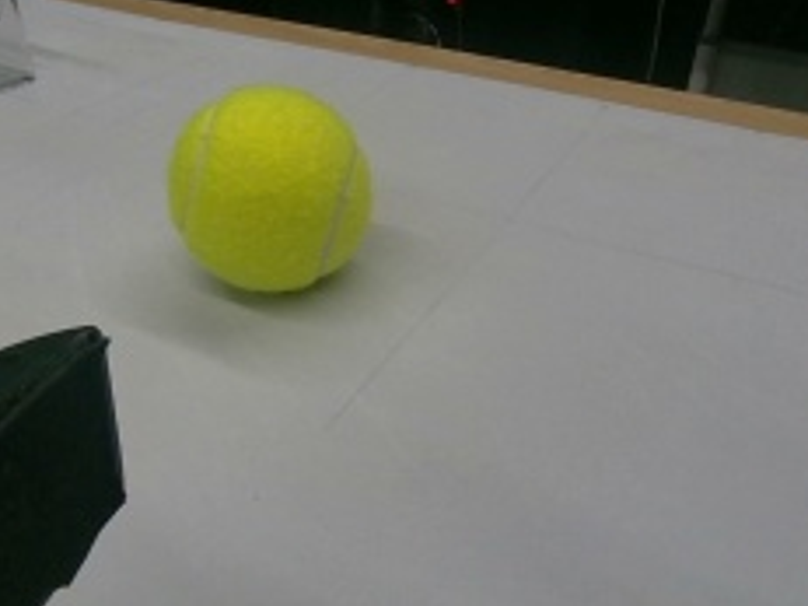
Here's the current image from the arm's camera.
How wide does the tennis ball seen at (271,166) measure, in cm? My estimate is 6.0 centimeters.
